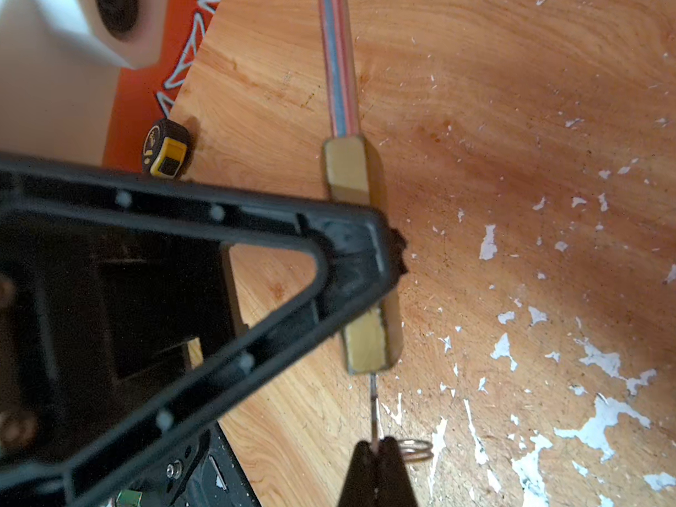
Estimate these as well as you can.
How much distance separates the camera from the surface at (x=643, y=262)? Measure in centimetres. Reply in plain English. Around 15.4 cm.
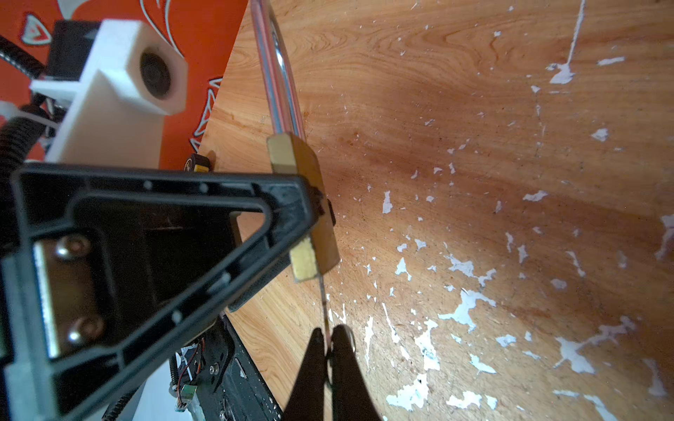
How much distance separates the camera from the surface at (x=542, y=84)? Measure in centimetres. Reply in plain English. Around 15.9 cm.
